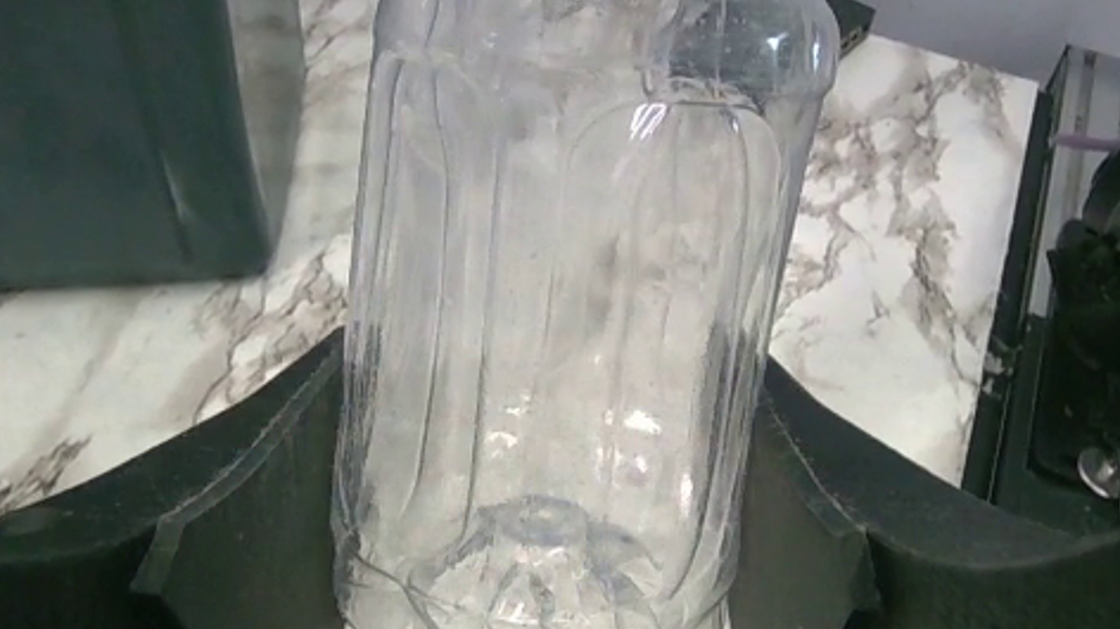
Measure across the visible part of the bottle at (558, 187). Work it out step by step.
Actual size ≈ 4.9 cm
Edges: (361, 176), (795, 202)
Size in the image = sqrt((795 - 361)^2 + (202 - 176)^2) = 435 px
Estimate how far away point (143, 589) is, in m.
0.067
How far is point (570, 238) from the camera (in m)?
0.096
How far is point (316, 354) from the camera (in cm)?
12.9
